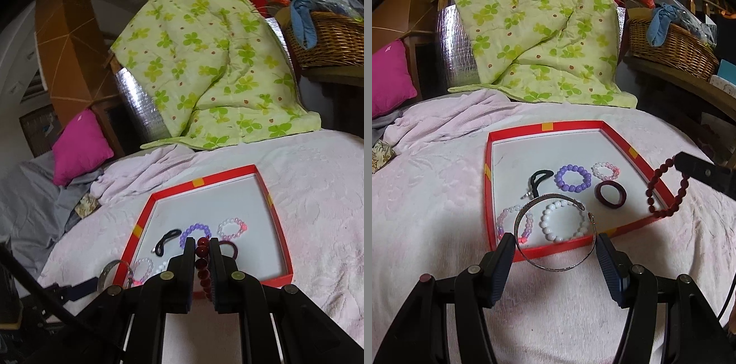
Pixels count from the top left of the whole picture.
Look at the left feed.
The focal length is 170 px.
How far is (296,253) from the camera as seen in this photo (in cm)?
18.0

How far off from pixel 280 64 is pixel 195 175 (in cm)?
72.0

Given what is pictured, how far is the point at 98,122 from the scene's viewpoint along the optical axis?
86.6 cm

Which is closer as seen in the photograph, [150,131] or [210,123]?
[210,123]

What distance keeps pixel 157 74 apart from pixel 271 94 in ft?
1.975

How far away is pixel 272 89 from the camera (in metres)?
0.642

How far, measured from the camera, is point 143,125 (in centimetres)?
107.2

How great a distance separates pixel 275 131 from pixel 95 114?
92.2 centimetres

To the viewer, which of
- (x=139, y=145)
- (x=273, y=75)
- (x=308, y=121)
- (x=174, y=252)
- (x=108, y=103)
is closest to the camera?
(x=174, y=252)

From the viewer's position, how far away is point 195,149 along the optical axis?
28.47 inches

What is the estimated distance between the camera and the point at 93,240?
426mm

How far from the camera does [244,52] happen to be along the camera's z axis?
25.12 inches

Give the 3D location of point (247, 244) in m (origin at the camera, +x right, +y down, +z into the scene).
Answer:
(0.095, 0.091, 0.228)

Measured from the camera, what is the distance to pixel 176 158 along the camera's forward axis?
1.997 feet

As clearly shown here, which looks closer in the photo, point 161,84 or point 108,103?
point 161,84

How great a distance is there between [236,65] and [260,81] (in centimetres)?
14.9

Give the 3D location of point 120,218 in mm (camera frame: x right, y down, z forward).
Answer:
(-181, 103, 476)
